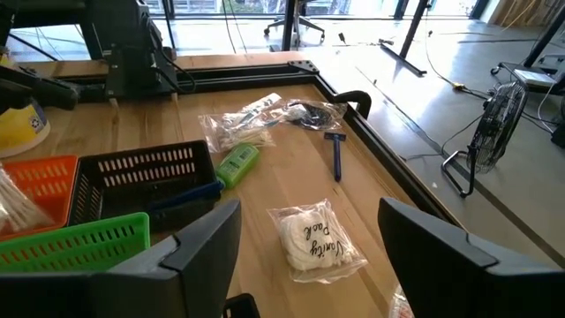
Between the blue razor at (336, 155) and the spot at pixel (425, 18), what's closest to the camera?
The blue razor at (336, 155) is nearer the lens.
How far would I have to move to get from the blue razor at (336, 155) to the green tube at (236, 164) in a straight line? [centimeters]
I get 16.7 centimeters.
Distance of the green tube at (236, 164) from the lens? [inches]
Estimated at 16.2 inches.
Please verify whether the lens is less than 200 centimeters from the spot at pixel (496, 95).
yes
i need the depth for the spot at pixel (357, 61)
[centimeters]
Close to 296.9 centimeters.
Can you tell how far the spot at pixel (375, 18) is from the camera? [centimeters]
Roughly 383.6 centimeters from the viewpoint.
